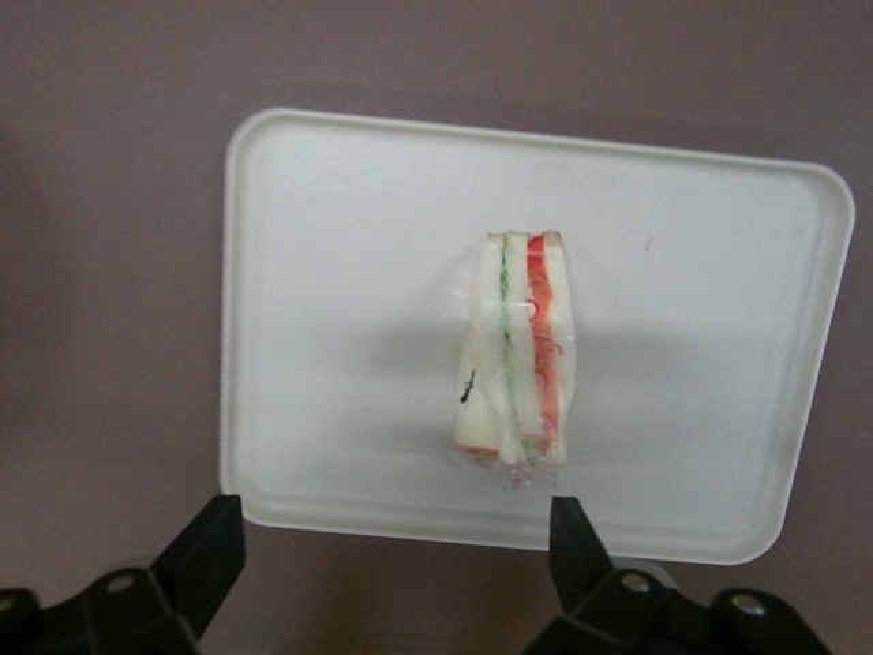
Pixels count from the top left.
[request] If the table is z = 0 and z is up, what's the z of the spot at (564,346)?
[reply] About 17 mm.
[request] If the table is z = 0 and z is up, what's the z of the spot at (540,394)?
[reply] About 24 mm.
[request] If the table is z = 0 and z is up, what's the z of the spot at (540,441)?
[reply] About 23 mm.
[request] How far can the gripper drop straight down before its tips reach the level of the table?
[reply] About 182 mm.
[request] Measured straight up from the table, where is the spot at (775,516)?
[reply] About 0 mm.
